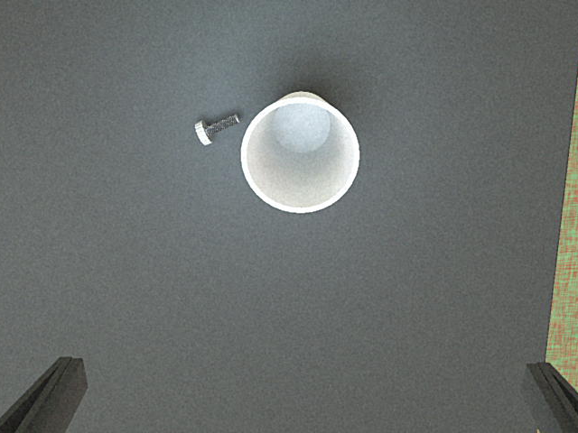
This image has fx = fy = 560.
Input: What's the depth of the bolt at 214,128 in this frame, in meters?
Output: Approximately 0.452 m.
Input: I'm wondering how far the spot at 250,202 is from the bolt at 214,128. In meters, please.
Output: Approximately 0.072 m.
Input: How far does the cup at 300,153 lie from the point of view of this shot, in meters?
Output: Approximately 0.463 m.
Input: What is the Euclidean distance between the spot at 505,120 and the cup at 300,153, in meters?
Output: Approximately 0.169 m.
Input: Which is further off, the spot at 87,323 or the spot at 264,25?
Output: The spot at 87,323.
Input: I wonder if the spot at 505,120 is further away from the camera than the spot at 180,339. (Y/N)
Output: N.
Input: Along the viewing direction, how far away is the spot at 295,242, in meters?
Output: Approximately 0.497 m.
